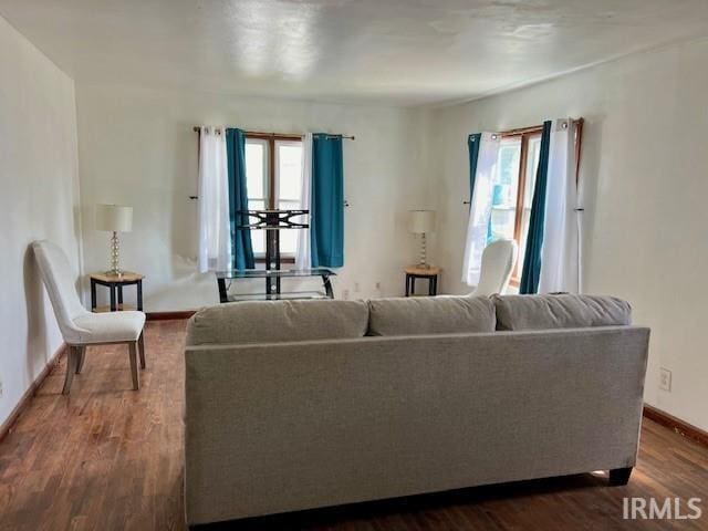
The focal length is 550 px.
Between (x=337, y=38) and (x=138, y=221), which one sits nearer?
(x=337, y=38)

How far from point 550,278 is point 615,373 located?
1859 millimetres

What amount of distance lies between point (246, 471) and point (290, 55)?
2818 mm

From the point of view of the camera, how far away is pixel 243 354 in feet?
6.80

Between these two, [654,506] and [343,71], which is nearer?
[654,506]

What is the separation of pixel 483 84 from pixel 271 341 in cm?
354

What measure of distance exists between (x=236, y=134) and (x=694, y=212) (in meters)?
4.15

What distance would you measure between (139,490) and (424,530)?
1300 mm

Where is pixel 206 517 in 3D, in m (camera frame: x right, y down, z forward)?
(-0.57, 0.97, 2.13)

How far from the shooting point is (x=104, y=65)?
4.42m

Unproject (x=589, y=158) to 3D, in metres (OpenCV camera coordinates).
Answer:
(1.75, -0.79, 4.08)

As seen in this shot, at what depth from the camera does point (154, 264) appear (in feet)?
18.8

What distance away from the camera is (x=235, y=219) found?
5.75m

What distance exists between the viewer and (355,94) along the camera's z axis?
17.9 feet

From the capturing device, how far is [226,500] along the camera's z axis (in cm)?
214

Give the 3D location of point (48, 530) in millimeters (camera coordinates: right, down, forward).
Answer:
(-1232, 1067, 2213)

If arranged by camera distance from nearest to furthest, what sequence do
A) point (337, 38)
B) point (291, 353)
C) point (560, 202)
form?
1. point (291, 353)
2. point (337, 38)
3. point (560, 202)

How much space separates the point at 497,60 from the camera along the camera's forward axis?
3.85 m

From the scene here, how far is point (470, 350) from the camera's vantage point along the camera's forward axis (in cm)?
230

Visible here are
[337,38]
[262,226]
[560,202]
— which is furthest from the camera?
[262,226]

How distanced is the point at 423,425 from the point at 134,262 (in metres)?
4.27

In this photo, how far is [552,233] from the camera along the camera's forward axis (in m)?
4.27

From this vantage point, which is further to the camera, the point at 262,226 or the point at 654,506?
the point at 262,226
